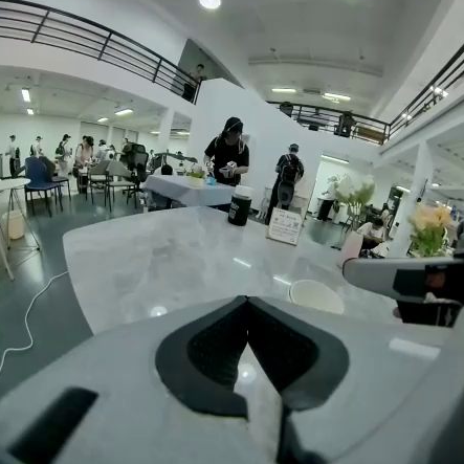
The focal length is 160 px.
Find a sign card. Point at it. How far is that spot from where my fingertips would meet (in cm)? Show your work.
Where the fingertips would meet: pixel (259, 292), depth ≈ 11.0 cm
Sign card: pixel (285, 226), depth ≈ 57.8 cm
Ahead = object depth - fingertip depth = 57.8 - 11.0 = 46.8 cm
Right of the fingertips ≈ 13.0 cm
Down from the fingertips ≈ -2.5 cm
Straight-line distance = √(ahead² + right² + down²) = √(46.8² + 13.0² + (-2.5)²) = 48.6 cm
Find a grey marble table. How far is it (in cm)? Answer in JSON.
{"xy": [155, 258], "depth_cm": 31.5}
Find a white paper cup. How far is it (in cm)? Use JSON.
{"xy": [316, 296], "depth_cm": 18.4}
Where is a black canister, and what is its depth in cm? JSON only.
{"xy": [241, 208], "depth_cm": 62.3}
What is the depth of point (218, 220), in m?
0.648
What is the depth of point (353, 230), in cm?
45.4
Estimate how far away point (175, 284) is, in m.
0.263
